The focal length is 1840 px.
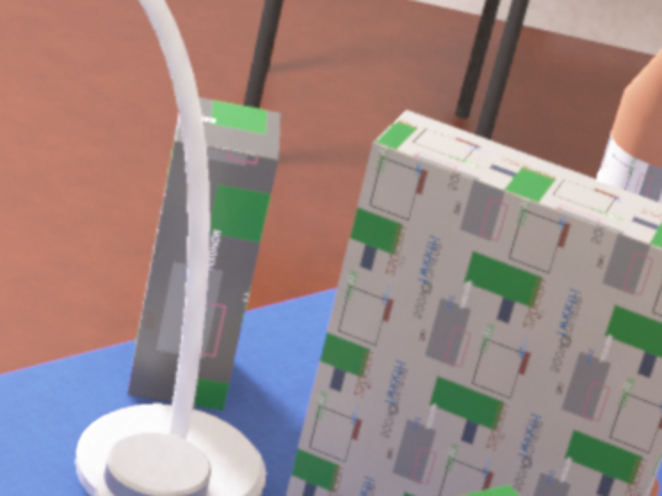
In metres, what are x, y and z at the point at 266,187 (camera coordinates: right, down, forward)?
(-0.041, -0.038, 1.165)

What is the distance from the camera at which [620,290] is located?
3.190ft

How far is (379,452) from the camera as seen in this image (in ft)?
3.51

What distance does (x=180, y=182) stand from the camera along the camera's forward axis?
45.79 inches

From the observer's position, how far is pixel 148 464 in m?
0.99

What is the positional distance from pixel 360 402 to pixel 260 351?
270 millimetres

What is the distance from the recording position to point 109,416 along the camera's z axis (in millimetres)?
1185

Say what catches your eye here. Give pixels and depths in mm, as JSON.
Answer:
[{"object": "box", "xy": [232, 253], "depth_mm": 1188}]

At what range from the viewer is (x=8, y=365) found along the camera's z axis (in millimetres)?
2404

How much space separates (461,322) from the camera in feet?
3.33

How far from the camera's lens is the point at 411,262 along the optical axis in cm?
101.3

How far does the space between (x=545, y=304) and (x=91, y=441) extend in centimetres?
32.6

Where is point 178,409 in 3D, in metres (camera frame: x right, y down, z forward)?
(-0.094, 0.100, 1.140)
